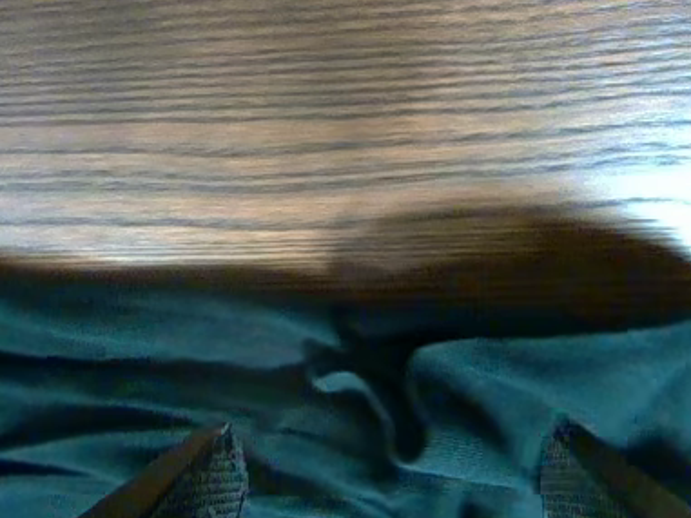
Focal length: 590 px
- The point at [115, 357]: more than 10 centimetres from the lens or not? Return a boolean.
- True
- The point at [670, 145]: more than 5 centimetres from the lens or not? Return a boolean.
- True
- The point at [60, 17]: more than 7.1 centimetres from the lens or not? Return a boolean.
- True
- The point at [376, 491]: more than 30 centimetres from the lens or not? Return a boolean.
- False
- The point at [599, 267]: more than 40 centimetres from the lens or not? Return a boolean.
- False
